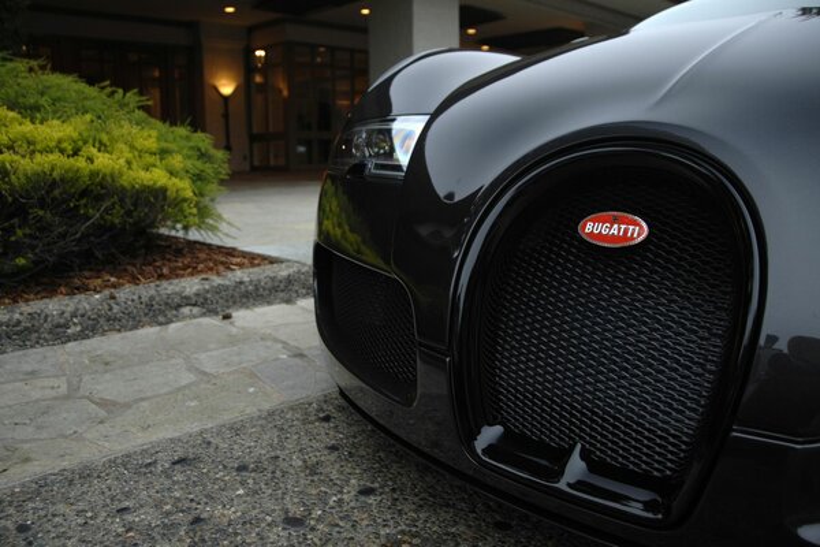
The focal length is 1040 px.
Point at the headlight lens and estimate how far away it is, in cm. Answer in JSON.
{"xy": [379, 147], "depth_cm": 246.7}
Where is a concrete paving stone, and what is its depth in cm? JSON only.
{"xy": [186, 410], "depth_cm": 302.0}
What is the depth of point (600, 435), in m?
1.896
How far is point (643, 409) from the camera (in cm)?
184.8
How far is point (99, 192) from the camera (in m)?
4.217
